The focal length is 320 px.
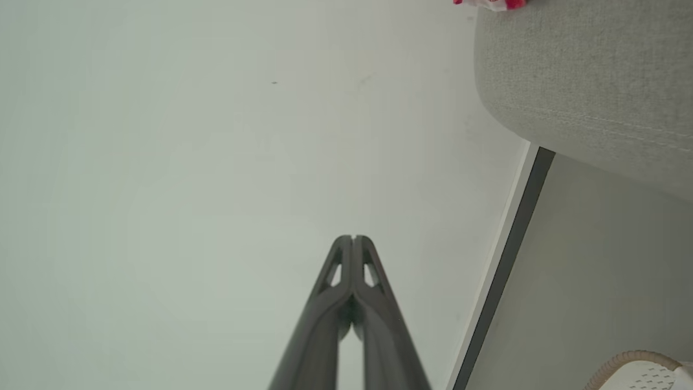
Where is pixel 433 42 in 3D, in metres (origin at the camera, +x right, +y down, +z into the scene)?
(0.158, -0.280, 0.596)

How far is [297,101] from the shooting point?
619mm

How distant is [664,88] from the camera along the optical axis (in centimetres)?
15.2

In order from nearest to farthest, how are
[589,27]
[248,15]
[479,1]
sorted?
[589,27], [479,1], [248,15]

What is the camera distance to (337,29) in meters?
0.583

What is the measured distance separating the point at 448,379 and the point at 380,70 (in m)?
0.860

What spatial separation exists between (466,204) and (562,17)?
0.520m

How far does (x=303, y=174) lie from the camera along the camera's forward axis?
66.6 cm

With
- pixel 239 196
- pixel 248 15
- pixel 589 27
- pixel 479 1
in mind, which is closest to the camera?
pixel 589 27

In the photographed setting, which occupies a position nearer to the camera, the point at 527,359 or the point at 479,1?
the point at 479,1

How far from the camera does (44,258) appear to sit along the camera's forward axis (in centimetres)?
70.1

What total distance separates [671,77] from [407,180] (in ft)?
1.749

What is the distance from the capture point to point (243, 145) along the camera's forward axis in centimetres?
64.3

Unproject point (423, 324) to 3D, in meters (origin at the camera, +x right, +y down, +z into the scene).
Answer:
(0.203, 0.345, 0.805)

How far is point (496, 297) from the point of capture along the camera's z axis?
0.781 meters

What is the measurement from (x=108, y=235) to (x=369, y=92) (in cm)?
64.1

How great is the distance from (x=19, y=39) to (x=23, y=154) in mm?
216

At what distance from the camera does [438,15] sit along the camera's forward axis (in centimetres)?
58.2

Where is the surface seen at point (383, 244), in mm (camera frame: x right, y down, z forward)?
(83, 115, 721)

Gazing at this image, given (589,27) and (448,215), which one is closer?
(589,27)

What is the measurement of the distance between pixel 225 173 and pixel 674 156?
0.657 metres

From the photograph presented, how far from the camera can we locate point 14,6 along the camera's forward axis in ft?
1.788
